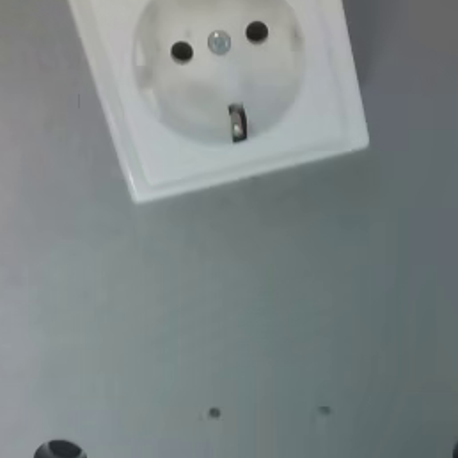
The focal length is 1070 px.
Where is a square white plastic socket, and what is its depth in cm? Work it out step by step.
Location: (212, 25)
Endpoints: (90, 67), (341, 9)
Apparent size = sqrt((341 - 90)^2 + (67 - 9)^2) = 258 px
Physical size: about 5.9 cm
Depth = focal length * physical size / apparent size = 1070 * 5.9 / 258 = 24.5 cm
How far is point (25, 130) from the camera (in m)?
0.31
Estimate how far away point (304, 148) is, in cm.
26.1
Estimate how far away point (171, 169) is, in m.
0.26
